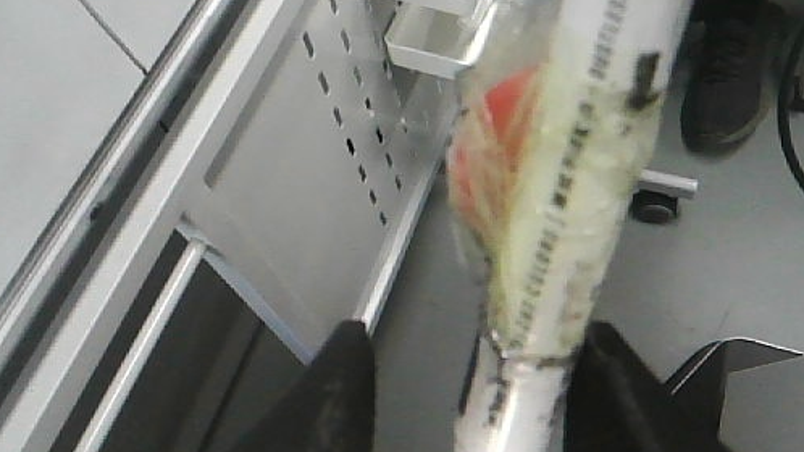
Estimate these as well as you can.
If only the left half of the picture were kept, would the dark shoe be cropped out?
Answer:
Yes.
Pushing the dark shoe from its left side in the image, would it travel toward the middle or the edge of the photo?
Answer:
The edge.
